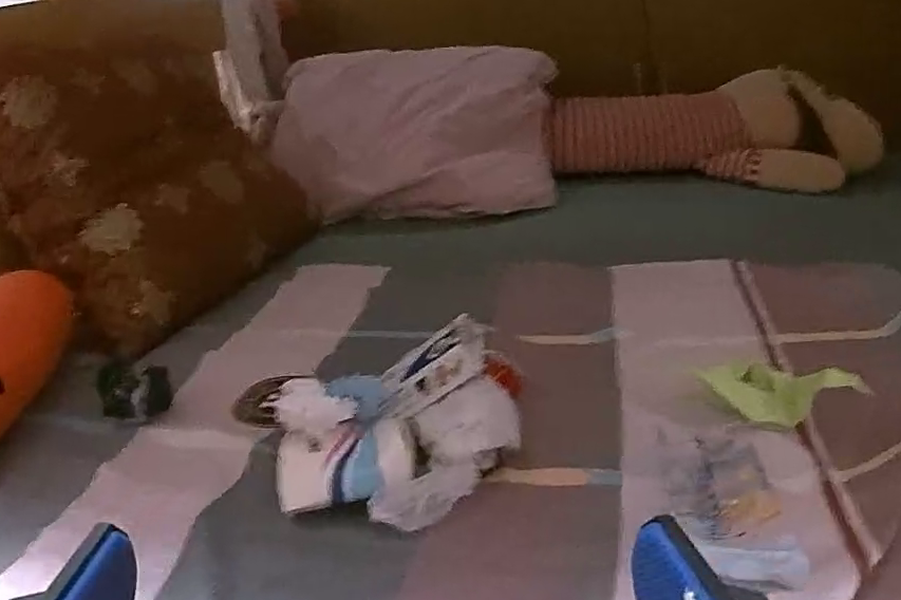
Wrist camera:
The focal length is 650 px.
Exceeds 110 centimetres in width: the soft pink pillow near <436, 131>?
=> No.
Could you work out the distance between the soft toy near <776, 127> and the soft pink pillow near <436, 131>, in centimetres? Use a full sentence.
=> The real-world distance between the soft toy near <776, 127> and the soft pink pillow near <436, 131> is approximately 63.1 centimetres.
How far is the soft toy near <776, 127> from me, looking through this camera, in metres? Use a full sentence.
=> The soft toy near <776, 127> appears at a camera distance of 0.986 metres.
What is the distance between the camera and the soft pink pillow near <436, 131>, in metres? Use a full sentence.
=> The soft pink pillow near <436, 131> has a depth from the camera of 1.046 metres.
